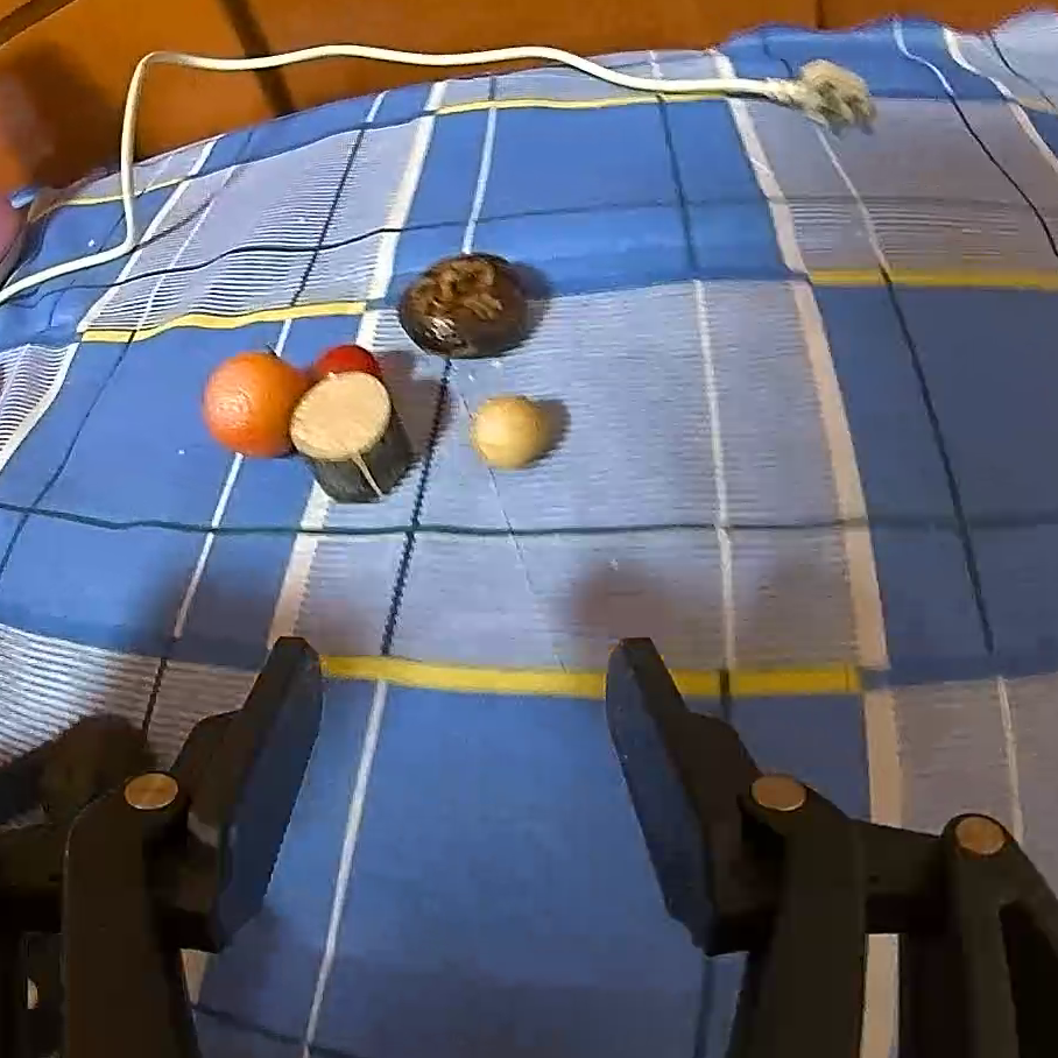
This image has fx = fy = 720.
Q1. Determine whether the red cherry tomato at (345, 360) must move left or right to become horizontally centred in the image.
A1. Right.

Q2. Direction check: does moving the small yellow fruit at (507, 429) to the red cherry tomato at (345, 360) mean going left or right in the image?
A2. Left.

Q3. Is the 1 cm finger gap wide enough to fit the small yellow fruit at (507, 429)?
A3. No.

